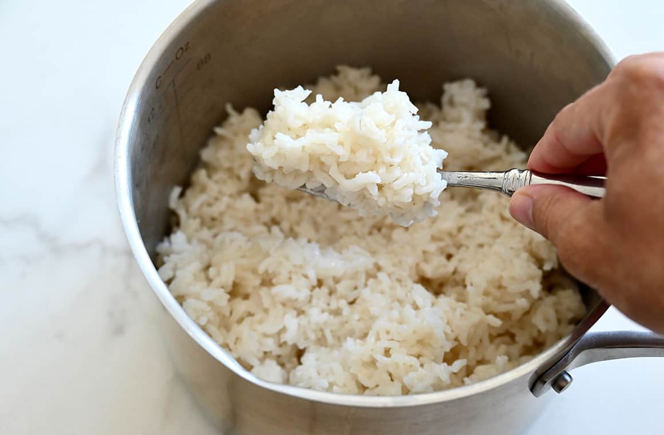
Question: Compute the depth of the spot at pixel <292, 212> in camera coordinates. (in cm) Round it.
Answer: 41 centimeters

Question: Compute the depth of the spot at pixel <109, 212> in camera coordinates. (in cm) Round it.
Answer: 42 centimeters

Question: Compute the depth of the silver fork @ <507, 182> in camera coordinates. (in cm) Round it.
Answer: 34 centimeters

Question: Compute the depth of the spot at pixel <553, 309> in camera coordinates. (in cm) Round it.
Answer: 37 centimeters

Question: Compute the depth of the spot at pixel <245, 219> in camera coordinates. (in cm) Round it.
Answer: 41 centimeters

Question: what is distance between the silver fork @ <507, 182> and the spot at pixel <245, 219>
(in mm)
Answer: 122 millimeters

